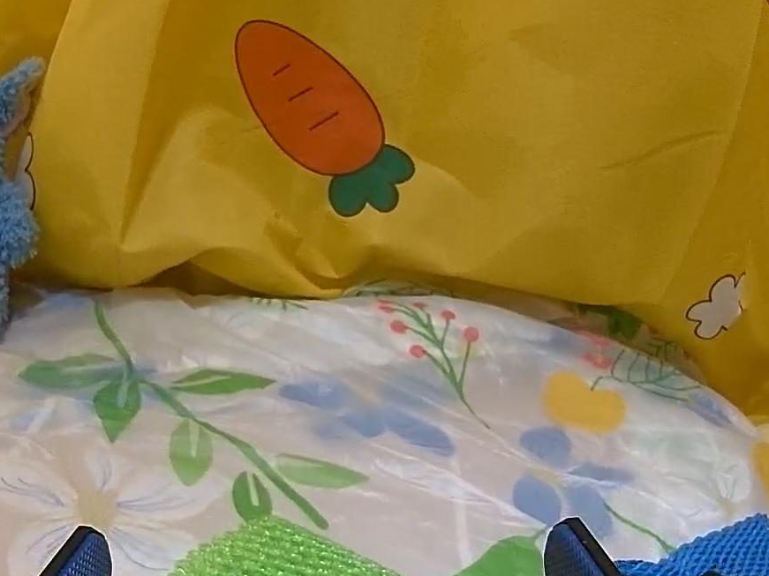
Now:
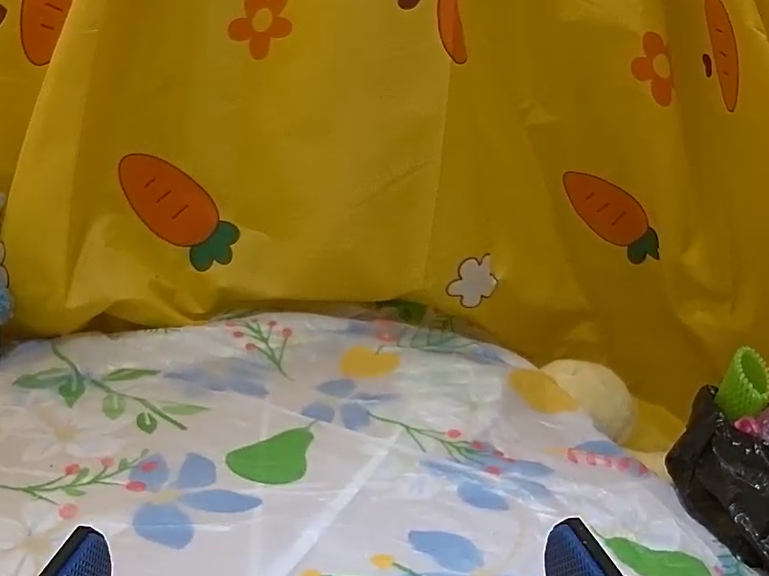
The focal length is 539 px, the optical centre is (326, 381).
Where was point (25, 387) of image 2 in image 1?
[37, 388]
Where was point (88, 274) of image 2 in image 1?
[166, 201]
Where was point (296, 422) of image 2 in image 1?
[510, 527]
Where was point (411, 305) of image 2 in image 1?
[625, 317]
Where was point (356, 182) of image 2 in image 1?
[616, 130]
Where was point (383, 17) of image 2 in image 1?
out of view
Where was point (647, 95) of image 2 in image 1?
out of view
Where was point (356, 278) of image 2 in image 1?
[577, 270]
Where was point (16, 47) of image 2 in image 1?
out of view
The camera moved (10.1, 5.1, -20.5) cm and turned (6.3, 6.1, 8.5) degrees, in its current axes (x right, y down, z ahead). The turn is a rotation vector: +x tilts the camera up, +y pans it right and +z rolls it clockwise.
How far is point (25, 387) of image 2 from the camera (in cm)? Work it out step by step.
In image 1: (37, 388)
Lens distortion: too large to triangulate
Estimated depth ~ 44.4 cm
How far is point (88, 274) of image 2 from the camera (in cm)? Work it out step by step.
In image 1: (166, 201)
Lens distortion: too large to triangulate
Estimated depth ~ 51.1 cm
